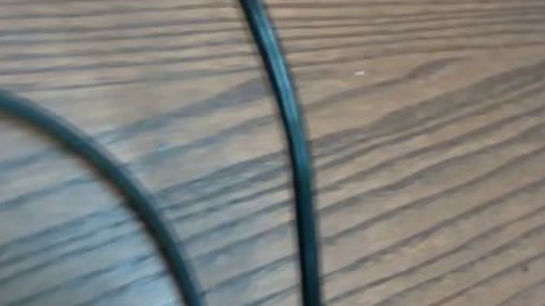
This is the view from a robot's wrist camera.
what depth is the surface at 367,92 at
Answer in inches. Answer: 7.4 in, roughly.
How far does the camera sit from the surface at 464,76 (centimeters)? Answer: Roughly 21.0 cm from the viewpoint.
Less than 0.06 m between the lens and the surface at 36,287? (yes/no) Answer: no
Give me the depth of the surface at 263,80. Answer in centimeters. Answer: Around 17.4 cm.
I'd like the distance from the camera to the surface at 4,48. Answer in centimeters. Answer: Maybe 14.5 cm.
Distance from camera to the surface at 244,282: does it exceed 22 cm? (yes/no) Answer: no
